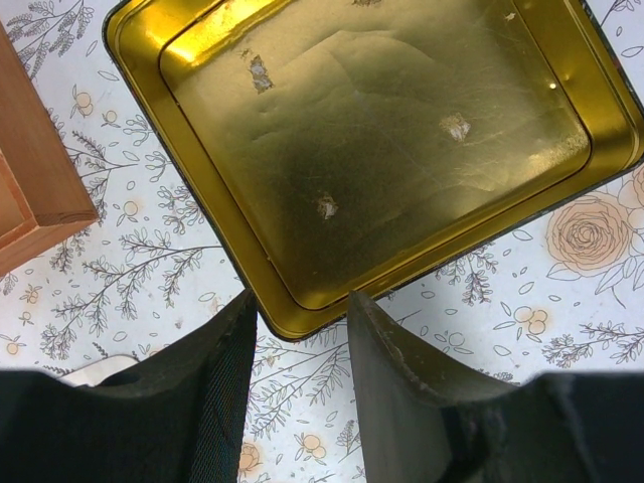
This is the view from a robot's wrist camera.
From the spot at (x=404, y=83) to the empty gold tin at (x=377, y=131) it is three centimetres.
Relative to the camera, the spot at (x=403, y=458) sits at a depth of seven centimetres.
The image puts the empty gold tin at (x=377, y=131) at a depth of twenty-two centimetres.
